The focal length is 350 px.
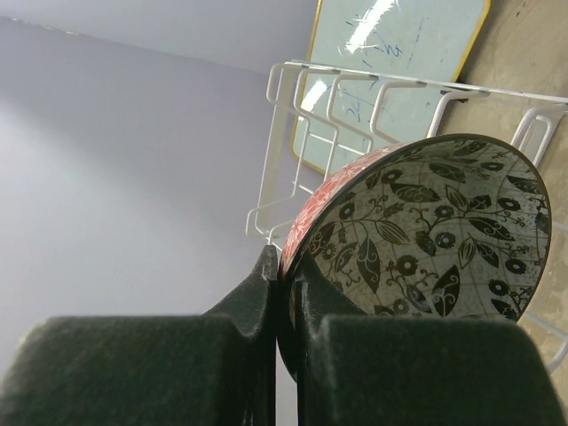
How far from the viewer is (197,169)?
606 mm

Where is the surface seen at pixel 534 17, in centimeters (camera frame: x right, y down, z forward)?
(21.9, -17.9, 30.8)

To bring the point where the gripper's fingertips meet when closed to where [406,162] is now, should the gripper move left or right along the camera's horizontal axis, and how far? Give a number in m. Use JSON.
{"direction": "right", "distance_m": 0.050}

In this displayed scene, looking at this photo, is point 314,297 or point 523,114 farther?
point 523,114

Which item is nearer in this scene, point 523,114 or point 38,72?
point 523,114

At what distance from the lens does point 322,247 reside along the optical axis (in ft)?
0.488

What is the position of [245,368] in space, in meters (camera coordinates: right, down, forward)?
(-0.006, 0.022, 0.050)

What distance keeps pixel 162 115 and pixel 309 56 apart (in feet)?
0.954

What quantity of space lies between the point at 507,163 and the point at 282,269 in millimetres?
99

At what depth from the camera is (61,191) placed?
1.906 feet

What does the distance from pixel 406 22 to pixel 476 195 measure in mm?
355

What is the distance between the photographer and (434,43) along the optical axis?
16.21 inches

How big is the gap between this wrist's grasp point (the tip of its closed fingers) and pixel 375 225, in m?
0.044

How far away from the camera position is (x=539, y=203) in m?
0.146

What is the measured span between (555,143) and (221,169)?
478 mm

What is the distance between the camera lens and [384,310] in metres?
0.168

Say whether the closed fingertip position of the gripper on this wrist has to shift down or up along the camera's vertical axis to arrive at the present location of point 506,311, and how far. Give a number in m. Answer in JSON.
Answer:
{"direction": "down", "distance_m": 0.028}

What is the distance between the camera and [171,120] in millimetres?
632

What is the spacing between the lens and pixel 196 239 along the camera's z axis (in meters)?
0.569

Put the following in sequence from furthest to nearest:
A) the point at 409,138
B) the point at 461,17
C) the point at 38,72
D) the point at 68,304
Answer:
the point at 38,72, the point at 68,304, the point at 409,138, the point at 461,17

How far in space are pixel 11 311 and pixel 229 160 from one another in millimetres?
408

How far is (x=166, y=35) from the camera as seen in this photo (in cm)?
63.4

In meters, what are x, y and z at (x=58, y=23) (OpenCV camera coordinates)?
(-0.446, -0.374, 0.662)

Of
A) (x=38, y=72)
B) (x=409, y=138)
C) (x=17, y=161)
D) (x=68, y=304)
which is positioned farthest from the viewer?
(x=38, y=72)

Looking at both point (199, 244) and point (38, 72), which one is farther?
point (38, 72)

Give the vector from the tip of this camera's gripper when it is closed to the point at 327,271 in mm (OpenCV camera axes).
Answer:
(17, 8, 3)

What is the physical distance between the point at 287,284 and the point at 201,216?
49.7 centimetres
